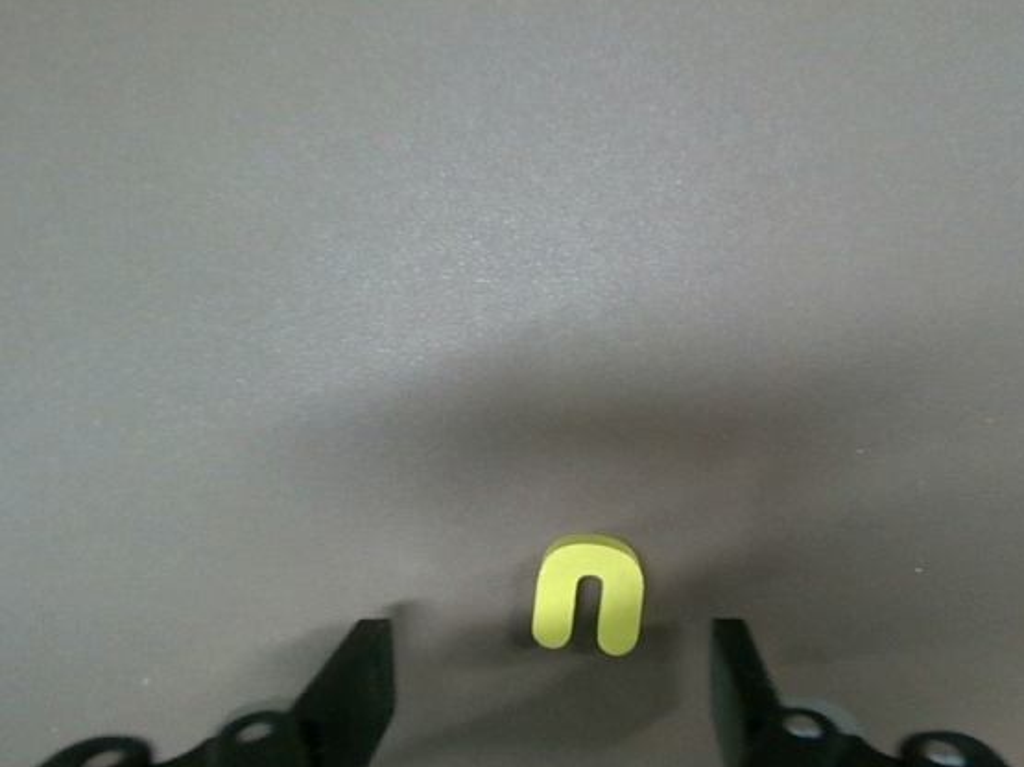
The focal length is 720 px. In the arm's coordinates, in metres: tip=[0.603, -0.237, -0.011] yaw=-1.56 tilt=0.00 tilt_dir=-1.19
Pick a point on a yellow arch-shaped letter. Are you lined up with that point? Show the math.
Yellow arch-shaped letter: at (591, 563)
Going straight down, the gripper lands at: (551, 647)
Offset right in the image ≈ 0.010 m
Offset up in the image ≈ 0.022 m
Image right, in the arm's axes = (cos(yaw), sin(yaw)) = (cos(-1.56), sin(-1.56)) = (0.011, -1.000)
Image up, in the arm's axes = (-sin(yaw), cos(yaw)) = (1.000, 0.011)
Move = offset right · image right + offset up · image up = 0.010 · (0.011, -1.000) + 0.022 · (1.000, 0.011) = (0.022, -0.010) m
New position = tip + move = (0.603, -0.237) + (0.022, -0.010) = (0.625, -0.247) m
Distance to move = √(0.022² + (-0.010)²) = 0.024 m
Lined up (within 0.02 m)? 0.024 ≥ 0.02, so no
